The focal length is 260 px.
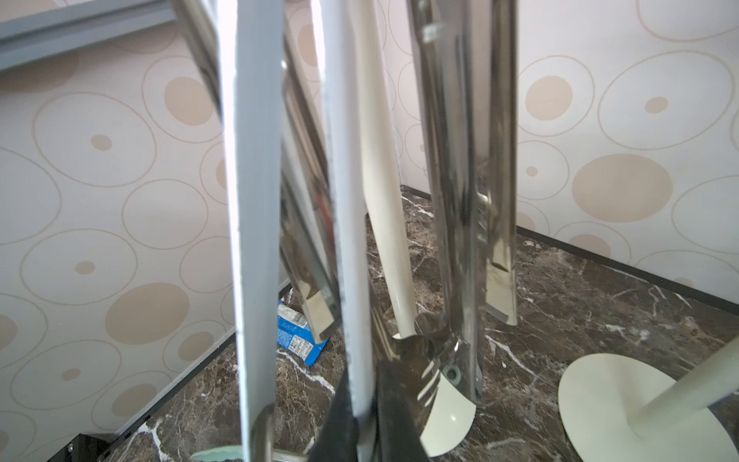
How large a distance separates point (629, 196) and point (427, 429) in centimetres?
40.5

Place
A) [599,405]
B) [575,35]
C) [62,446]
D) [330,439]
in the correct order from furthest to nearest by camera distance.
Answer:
[62,446], [575,35], [599,405], [330,439]

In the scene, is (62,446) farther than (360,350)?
Yes

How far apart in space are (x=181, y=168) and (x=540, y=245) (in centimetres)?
58.9

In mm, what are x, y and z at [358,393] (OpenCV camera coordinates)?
(-3, 42, 72)

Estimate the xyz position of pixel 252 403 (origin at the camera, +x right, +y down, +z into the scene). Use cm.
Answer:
(-3.3, 4.7, 7.4)

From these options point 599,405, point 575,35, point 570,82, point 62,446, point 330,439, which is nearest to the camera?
point 330,439

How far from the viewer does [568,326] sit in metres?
0.351

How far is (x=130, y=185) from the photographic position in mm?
349

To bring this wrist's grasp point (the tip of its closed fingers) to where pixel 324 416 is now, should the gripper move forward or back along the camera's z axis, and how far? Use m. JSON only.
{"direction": "forward", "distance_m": 0.249}

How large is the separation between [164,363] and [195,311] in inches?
3.86

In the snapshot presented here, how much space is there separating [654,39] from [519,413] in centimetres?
40.8

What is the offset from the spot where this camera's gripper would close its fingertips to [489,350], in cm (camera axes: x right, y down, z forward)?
(16.5, 10.4, 25.9)

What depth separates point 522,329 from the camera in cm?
36.1

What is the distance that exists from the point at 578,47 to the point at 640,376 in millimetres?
369

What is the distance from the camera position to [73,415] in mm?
390

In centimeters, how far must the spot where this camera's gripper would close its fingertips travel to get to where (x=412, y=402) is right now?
7.6

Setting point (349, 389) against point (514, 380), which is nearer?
point (349, 389)

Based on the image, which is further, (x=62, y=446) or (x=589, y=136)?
(x=62, y=446)

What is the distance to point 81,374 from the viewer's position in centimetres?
38.0

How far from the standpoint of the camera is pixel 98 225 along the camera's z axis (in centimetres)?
34.0

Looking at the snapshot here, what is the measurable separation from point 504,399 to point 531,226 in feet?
1.008

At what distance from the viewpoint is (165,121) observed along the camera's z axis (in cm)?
35.2

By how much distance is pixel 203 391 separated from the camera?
16.01 inches

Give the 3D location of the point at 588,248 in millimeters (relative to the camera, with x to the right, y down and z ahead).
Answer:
(377, 31, 442)

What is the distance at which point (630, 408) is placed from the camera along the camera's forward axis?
279mm

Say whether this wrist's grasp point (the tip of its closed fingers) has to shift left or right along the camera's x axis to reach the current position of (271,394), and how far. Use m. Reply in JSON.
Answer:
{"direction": "left", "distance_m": 0.030}
